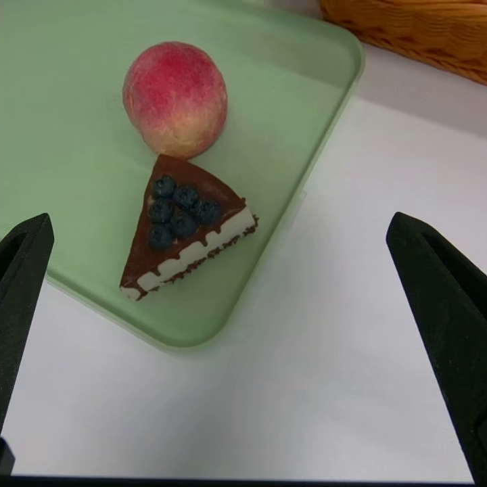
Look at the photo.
the peach grip opening ... 7 cm
line length the cake slice near (196, 217) to the peach near (175, 97) ... 8 cm
